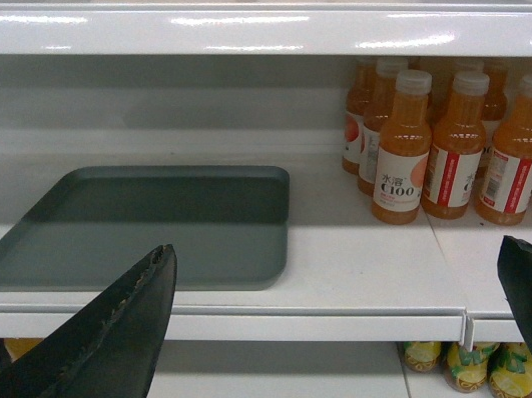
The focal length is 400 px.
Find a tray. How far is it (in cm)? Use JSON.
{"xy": [207, 227], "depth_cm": 51.9}
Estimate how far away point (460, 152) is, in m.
0.492
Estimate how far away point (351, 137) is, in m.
0.623
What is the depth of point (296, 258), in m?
0.478
